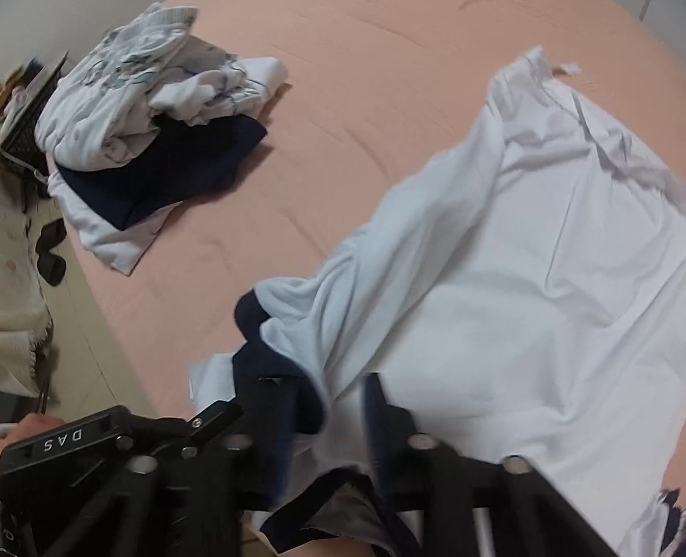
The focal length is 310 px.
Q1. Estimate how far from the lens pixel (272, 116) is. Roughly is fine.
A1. Approximately 25 cm

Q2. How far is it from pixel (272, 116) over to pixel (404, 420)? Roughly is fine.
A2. Approximately 26 cm

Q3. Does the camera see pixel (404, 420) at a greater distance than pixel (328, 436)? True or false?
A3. False

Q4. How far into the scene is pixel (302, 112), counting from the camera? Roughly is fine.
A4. Approximately 25 cm

